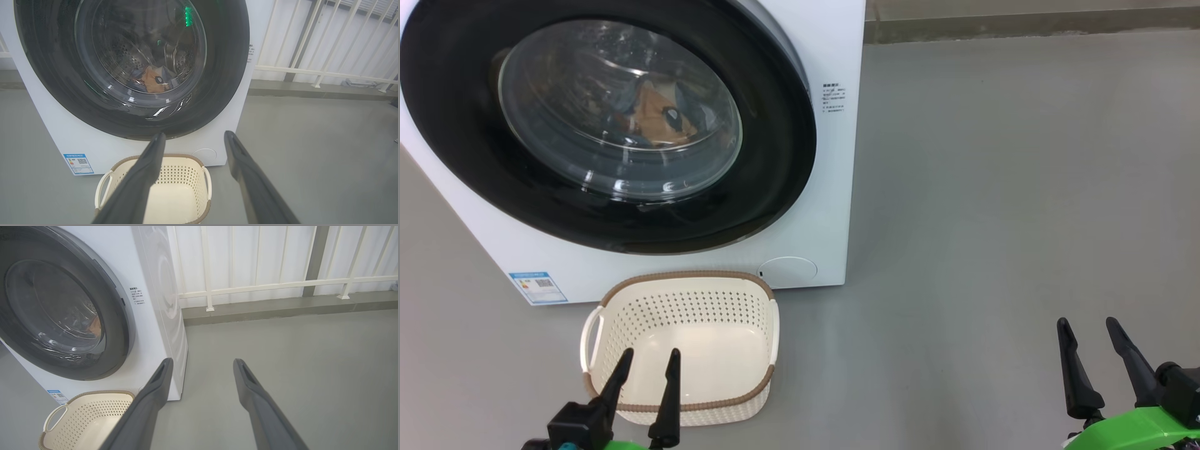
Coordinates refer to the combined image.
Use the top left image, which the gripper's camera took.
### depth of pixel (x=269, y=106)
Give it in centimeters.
109.4

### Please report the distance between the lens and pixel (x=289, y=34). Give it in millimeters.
1214

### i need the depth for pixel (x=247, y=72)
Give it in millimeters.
412

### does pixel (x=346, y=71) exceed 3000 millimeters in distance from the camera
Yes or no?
No

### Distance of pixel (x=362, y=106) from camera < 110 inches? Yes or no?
Yes

